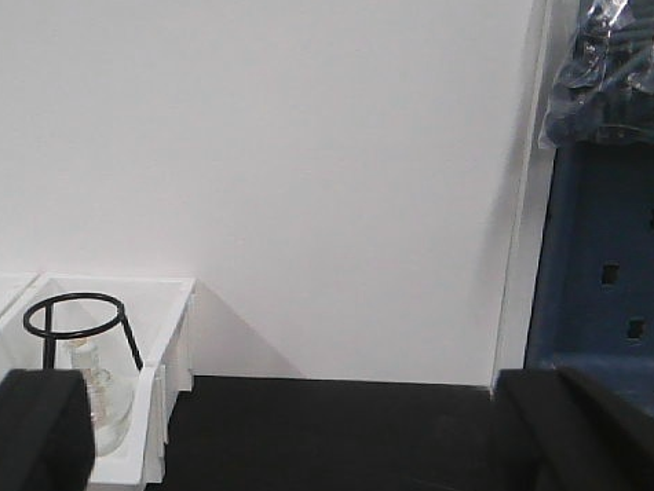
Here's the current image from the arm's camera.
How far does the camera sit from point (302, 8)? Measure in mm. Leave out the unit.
598
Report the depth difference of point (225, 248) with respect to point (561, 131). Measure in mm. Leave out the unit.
122
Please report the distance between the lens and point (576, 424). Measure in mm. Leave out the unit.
96
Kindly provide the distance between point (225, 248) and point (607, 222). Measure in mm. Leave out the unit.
357
